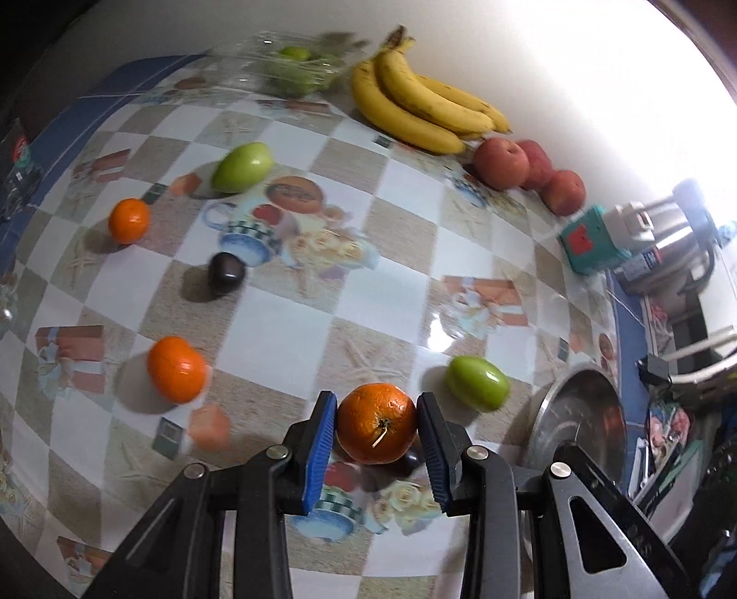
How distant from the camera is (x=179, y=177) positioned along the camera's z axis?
7.43 inches

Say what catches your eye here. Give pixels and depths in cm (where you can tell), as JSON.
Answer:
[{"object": "small orange", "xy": [129, 220]}, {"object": "dark plum", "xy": [225, 274], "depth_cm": 16.3}, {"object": "green fruit", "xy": [477, 383], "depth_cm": 18.8}]

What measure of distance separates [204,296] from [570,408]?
0.371 m

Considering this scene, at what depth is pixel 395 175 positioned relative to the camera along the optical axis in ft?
0.858

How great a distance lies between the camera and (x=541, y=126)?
1.022 feet

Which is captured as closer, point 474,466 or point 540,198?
point 474,466

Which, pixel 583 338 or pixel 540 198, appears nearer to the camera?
pixel 583 338

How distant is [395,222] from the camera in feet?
0.798

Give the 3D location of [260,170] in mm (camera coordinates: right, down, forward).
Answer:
(-90, -123, 189)

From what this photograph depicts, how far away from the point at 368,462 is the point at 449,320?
5.88 inches

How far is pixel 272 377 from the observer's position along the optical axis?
0.175 m

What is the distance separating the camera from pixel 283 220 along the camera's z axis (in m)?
0.209

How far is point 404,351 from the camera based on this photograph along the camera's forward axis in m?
0.211

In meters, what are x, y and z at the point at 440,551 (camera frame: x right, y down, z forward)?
(0.054, 0.183, 0.170)

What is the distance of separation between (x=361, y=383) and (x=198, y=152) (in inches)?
10.42

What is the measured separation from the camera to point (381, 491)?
17.4cm

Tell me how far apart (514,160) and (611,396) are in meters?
0.318

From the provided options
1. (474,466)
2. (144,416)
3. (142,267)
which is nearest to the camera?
(474,466)
